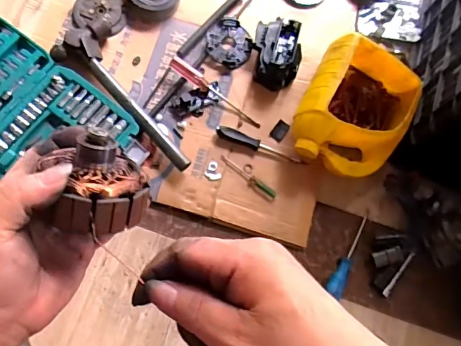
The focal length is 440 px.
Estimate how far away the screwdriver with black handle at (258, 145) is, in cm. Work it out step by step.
Opposite edges: (215, 129), (301, 161)
Physical size ≈ 16.1 cm
Size in pixels = √((301 - 215)² + (161 - 129)²) = 92 px
Distance = focal length × physical size / size in pixels = 440 × 16.1 / 92 = 77.0 cm
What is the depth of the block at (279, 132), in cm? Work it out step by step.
Opposite edges: (286, 122), (273, 139)
Physical size ≈ 3.9 cm
Size in pixels = √((286 - 273)² + (139 - 122)²) = 21 px
Distance = focal length × physical size / size in pixels = 440 × 3.9 / 21 = 81.7 cm
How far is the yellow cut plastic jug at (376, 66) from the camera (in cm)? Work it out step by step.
Opposite edges: (387, 50), (327, 169)
Physical size ≈ 22.7 cm
Size in pixels = √((387 - 327)² + (169 - 50)²) = 133 px
Distance = focal length × physical size / size in pixels = 440 × 22.7 / 133 = 75.1 cm
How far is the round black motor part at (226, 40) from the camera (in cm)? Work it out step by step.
Opposite edges: (213, 27), (244, 63)
Physical size ≈ 9.3 cm
Size in pixels = √((244 - 213)² + (63 - 27)²) = 48 px
Distance = focal length × physical size / size in pixels = 440 × 9.3 / 48 = 85.3 cm
